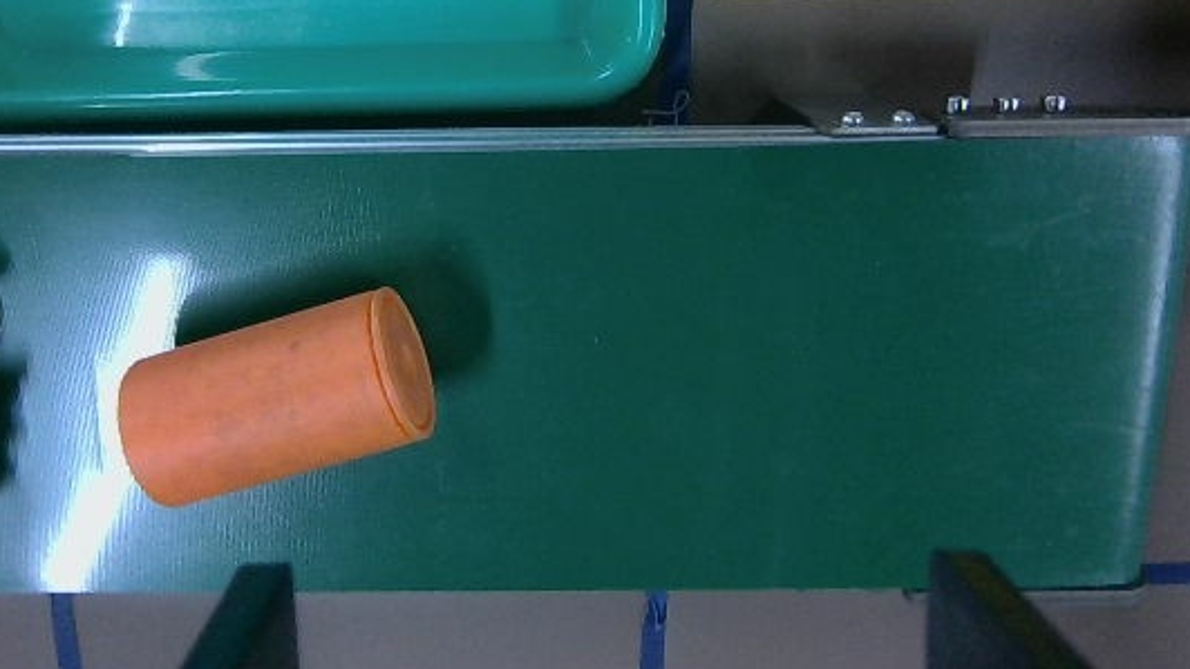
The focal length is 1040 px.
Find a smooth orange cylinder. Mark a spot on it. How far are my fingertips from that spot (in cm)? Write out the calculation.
Where the fingertips would meet: pixel (604, 580), depth ≈ 16.0 cm
Smooth orange cylinder: pixel (323, 385), depth ≈ 29.3 cm
Forward = object depth − fingertip depth = 29.3 − 16.0 = 13.3 cm
Right of the fingertips ≈ -7.0 cm
Down from the fingertips ≈ -0.7 cm
Total distance = √(forward² + right² + down²) = √(13.3² + (-7.0)² + (-0.7)²) = 15.0 cm
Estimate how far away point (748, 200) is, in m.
0.306
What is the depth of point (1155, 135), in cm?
29.8
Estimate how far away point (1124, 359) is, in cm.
31.6
